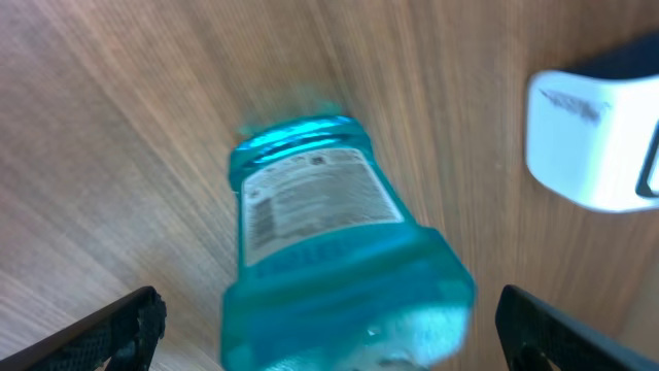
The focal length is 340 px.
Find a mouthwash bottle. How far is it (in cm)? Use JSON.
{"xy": [348, 299], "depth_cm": 9.8}
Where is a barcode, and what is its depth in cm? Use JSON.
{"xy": [262, 221], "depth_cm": 13.5}
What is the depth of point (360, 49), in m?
0.18
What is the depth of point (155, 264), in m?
0.23
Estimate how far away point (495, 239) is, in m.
0.30
